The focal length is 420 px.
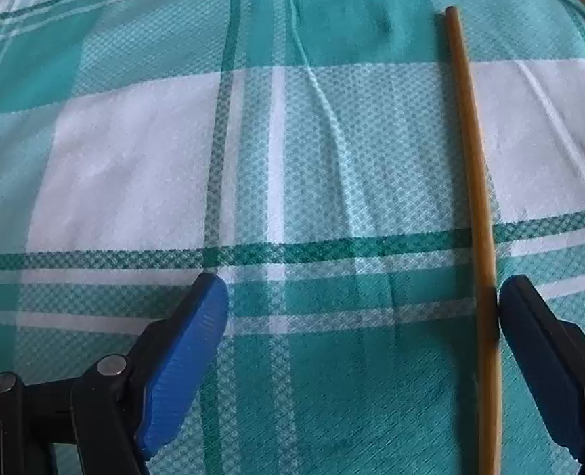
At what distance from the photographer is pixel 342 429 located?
110mm

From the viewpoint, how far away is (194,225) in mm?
139

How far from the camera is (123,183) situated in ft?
0.486

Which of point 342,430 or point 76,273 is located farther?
point 76,273

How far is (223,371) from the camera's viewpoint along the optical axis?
120 mm

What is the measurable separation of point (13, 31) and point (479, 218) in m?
0.283

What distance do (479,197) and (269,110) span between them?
8.3 centimetres

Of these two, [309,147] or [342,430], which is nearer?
[342,430]

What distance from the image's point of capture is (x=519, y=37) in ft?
0.515

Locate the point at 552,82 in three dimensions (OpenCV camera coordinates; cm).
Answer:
(11.2, -6.5, 14.6)

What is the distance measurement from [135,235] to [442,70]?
135mm

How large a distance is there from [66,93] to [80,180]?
5.4 centimetres

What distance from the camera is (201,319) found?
10.6 cm

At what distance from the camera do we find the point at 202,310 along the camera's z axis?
0.107m

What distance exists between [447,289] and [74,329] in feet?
0.408

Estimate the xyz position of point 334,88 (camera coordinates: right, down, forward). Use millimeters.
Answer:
(16, -57, 154)

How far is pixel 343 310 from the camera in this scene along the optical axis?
0.404 feet

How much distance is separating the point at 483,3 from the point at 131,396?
0.215 metres

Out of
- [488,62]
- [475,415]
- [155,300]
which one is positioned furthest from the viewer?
[488,62]

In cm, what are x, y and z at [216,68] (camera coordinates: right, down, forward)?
(-3.4, -7.0, 16.4)

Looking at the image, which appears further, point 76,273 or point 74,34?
point 74,34

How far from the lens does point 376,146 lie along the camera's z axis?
0.143m

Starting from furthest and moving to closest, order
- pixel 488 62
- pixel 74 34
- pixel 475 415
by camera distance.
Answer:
pixel 74 34 → pixel 488 62 → pixel 475 415
